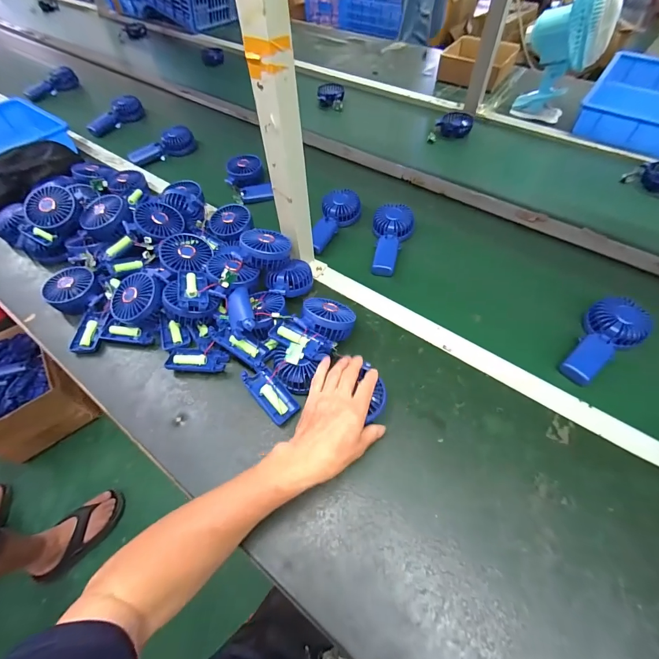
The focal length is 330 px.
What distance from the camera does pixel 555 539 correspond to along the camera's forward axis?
1.308 feet

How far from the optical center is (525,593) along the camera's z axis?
37.0cm

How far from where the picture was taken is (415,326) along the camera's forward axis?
0.581m

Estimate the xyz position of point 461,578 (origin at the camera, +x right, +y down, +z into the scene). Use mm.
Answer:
(150, 284, 381)

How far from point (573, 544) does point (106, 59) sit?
242.9 centimetres

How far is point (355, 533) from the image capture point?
40.9 cm

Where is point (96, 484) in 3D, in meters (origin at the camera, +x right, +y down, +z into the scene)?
(-0.796, 0.529, 1.146)

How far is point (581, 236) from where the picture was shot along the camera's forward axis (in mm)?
712

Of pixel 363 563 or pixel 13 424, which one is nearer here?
pixel 363 563

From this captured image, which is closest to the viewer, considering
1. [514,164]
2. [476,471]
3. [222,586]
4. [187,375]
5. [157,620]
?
[157,620]

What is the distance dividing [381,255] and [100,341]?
0.530m

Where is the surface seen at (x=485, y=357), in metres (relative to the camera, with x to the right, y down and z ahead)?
(0.255, 0.046, 0.548)

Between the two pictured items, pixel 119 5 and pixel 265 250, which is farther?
pixel 119 5

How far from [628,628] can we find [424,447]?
10.38 inches

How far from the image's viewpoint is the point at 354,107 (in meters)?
1.046

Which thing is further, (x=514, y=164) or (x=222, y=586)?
(x=514, y=164)

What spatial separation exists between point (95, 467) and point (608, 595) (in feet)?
4.467

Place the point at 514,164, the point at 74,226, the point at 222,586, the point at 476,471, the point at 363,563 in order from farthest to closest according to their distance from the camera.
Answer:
1. the point at 514,164
2. the point at 222,586
3. the point at 74,226
4. the point at 476,471
5. the point at 363,563

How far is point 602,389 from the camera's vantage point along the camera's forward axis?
625 mm

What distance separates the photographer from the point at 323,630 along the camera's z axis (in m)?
0.362

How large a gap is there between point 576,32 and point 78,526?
1870mm

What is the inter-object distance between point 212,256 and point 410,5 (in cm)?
239.5

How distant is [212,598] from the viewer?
0.820 metres
